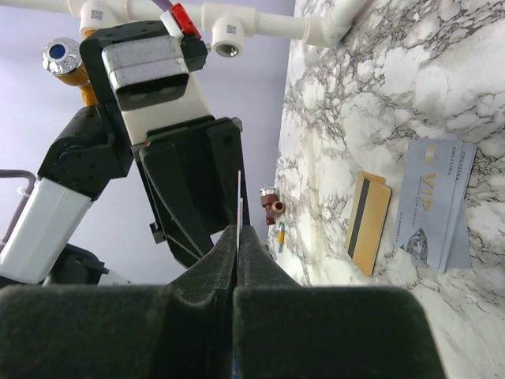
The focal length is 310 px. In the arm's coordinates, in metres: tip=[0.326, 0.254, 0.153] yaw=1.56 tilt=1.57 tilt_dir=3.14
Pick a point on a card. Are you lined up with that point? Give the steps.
Card: pixel (428, 183)
Going straight down, the gripper lands at: (492, 254)
Gap right in the image ≈ -0.013 m
Gap up in the image ≈ 0.063 m
Image right, in the arm's axes = (cos(yaw), sin(yaw)) = (cos(1.56), sin(1.56)) = (0.011, 1.000)
Image up, in the arm's axes = (-sin(yaw), cos(yaw)) = (-1.000, 0.011)
Move = gap right · image right + gap up · image up = -0.013 · (0.011, 1.000) + 0.063 · (-1.000, 0.011) = (-0.063, -0.012) m
New position = tip + move = (0.326, 0.254) + (-0.063, -0.012) = (0.263, 0.242) m
Length of the move = √((-0.063)² + (-0.012)²) = 0.064 m
Lined up (within 0.02 m)? 0.064 ≥ 0.02, so no
